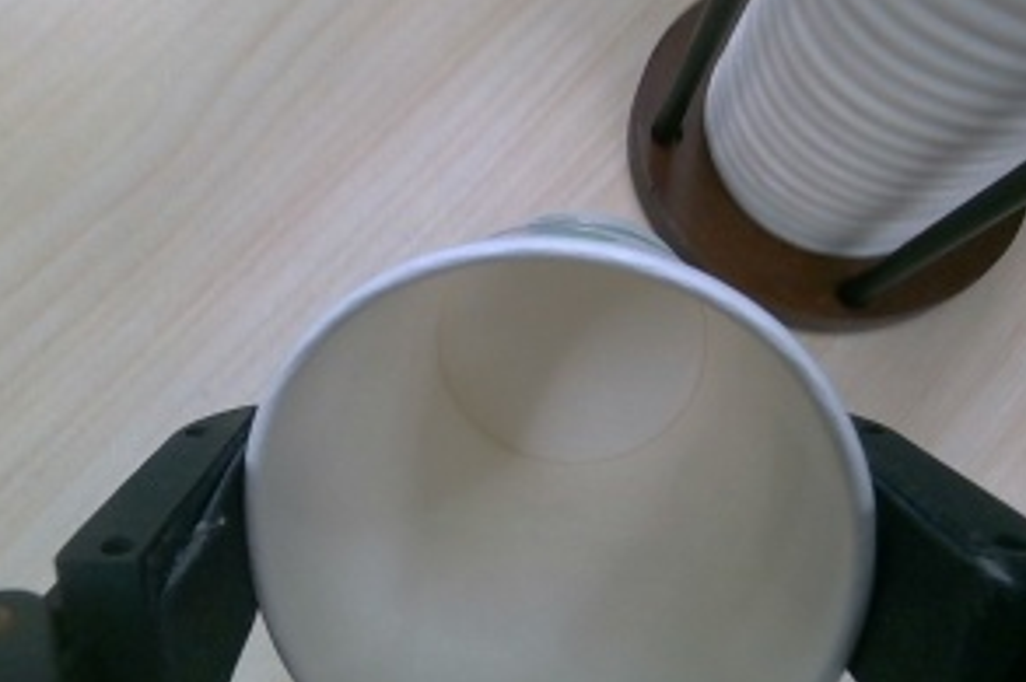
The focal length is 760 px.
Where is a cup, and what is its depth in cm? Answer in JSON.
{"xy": [562, 501], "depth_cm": 11.9}
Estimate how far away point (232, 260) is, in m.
0.20
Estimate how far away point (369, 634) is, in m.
0.09
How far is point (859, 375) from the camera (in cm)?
20.3
